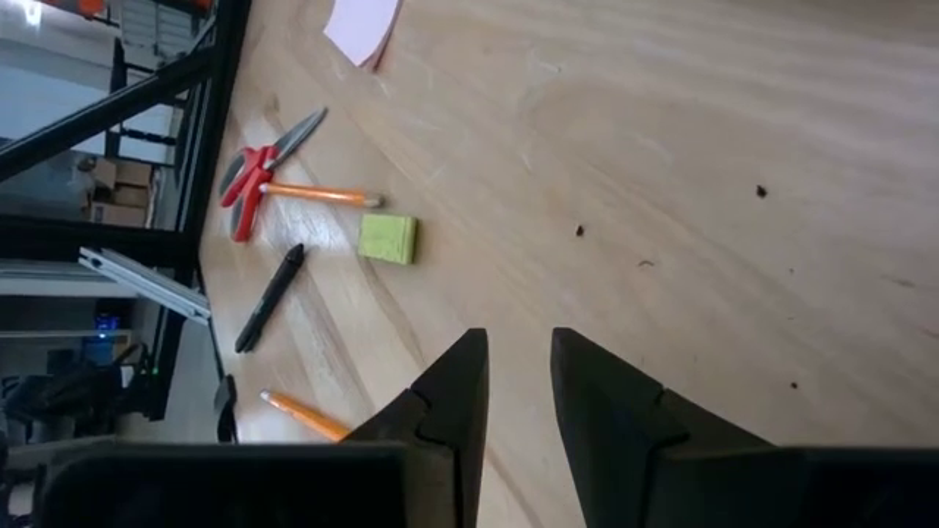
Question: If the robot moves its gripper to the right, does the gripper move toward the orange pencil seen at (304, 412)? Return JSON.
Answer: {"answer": false}

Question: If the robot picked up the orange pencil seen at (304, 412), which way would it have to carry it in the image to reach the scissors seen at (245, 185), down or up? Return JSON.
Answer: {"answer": "up"}

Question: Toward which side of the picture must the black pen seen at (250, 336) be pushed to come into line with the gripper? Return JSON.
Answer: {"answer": "right"}

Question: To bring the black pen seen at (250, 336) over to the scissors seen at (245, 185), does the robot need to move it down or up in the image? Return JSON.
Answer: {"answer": "up"}

